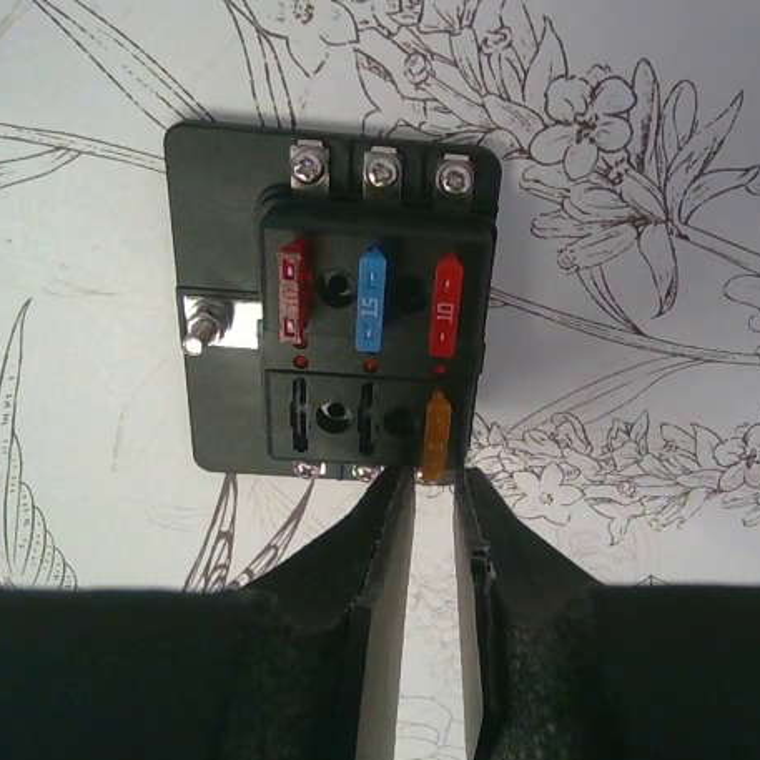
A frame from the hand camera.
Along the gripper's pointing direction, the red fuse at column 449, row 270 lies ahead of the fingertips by 2.4 centimeters.
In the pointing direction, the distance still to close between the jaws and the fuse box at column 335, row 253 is 2.8 centimeters.
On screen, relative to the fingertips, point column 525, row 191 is higher.
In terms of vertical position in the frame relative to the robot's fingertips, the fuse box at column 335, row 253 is further up.
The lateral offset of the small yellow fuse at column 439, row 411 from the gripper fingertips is 0.5 centimeters right.
